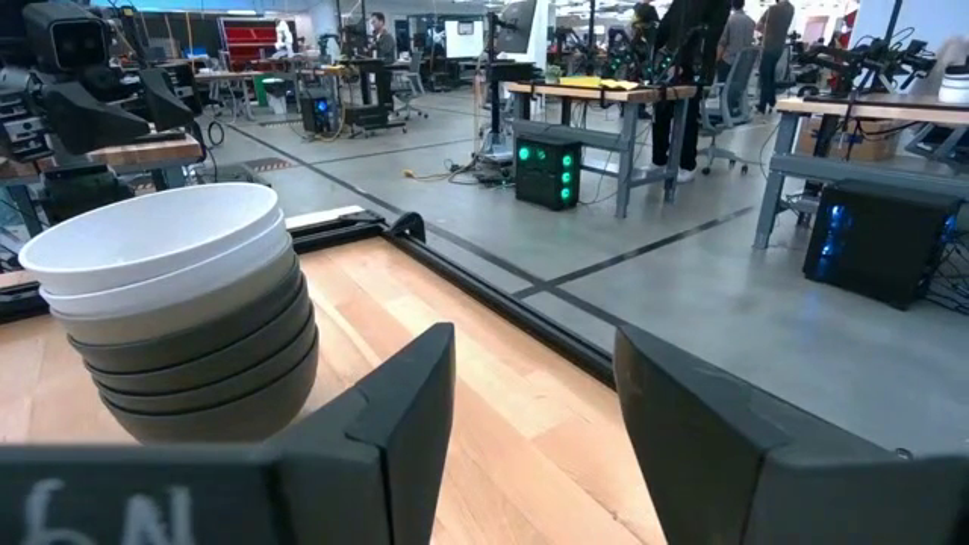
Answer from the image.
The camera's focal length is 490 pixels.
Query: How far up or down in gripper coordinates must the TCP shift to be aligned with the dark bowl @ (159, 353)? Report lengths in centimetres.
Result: down by 8.2 cm
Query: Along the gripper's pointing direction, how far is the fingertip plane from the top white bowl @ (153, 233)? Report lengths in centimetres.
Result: 22.0 cm
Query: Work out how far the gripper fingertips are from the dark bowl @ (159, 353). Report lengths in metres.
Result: 0.249 m
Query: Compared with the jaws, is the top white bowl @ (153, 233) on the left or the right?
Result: left
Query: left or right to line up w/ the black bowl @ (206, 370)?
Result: left
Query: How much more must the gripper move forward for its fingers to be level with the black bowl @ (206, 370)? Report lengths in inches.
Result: 5.8 in
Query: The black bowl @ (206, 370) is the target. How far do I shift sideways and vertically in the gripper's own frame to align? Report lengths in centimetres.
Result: left by 17.2 cm; down by 9.8 cm
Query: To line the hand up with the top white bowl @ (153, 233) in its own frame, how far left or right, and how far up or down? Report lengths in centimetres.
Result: left by 23.5 cm; down by 3.7 cm
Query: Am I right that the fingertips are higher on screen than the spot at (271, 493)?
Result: yes
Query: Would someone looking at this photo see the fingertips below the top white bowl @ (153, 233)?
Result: yes
